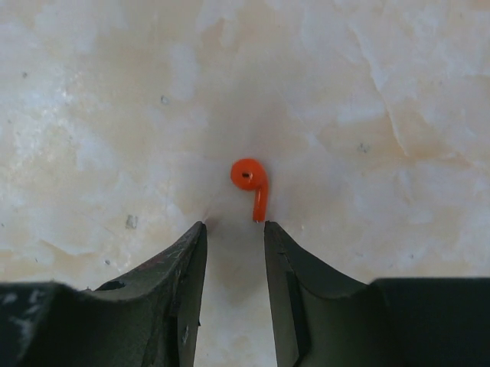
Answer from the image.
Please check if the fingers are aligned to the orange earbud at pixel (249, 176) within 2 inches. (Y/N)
Y
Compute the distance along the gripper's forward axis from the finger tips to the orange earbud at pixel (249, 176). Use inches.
0.7 inches
